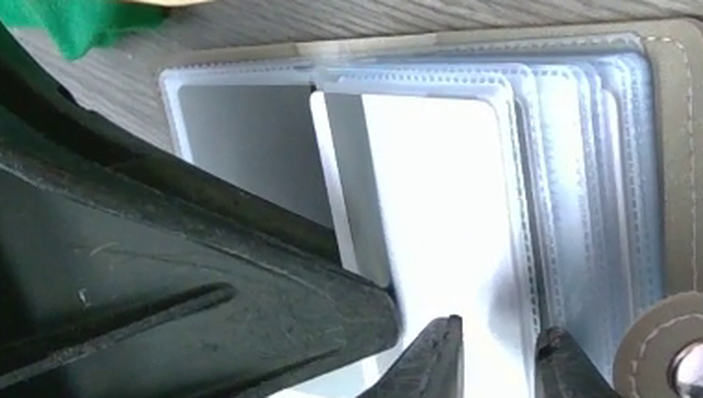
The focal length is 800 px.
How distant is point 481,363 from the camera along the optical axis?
16.2 cm

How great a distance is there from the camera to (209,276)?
0.16 meters

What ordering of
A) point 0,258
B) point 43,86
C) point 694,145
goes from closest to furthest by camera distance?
1. point 694,145
2. point 0,258
3. point 43,86

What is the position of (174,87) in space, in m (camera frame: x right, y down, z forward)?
(-0.044, -0.028, 0.222)

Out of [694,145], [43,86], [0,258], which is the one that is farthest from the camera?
[43,86]

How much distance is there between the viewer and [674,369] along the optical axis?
113mm

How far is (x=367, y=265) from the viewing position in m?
0.18

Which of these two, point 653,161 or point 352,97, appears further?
point 352,97

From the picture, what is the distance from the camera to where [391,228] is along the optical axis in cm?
16.9

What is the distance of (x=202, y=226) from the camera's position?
15.6 cm

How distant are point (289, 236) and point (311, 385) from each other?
54 millimetres

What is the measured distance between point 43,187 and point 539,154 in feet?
0.28

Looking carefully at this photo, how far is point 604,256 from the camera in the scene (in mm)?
134

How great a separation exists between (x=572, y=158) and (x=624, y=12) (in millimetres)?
26

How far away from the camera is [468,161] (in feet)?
0.48

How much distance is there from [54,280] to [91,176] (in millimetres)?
22

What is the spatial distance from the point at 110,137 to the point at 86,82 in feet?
0.37

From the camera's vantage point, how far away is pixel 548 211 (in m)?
0.14

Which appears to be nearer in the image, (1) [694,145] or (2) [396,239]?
(1) [694,145]

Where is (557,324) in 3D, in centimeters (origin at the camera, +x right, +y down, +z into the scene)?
(3.8, 2.3, 14.4)

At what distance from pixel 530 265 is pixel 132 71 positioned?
0.16 m

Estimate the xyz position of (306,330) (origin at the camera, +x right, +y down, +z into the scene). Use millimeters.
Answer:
(-8, 27, 167)

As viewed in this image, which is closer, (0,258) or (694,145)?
(694,145)
